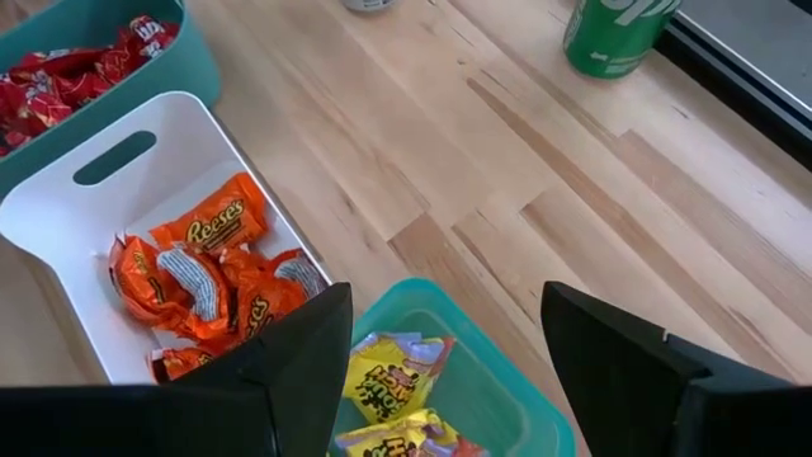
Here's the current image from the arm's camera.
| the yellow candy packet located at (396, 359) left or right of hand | Left. |
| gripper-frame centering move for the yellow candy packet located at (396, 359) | Left 2.1 centimeters, then down 10.1 centimeters. |
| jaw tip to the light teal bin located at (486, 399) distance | 19.0 centimeters. |
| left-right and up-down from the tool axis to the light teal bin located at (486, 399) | Right 3.7 centimeters, then down 14.4 centimeters. |
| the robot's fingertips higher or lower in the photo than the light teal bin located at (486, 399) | Higher. |
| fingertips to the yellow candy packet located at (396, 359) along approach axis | 10.3 centimeters. |
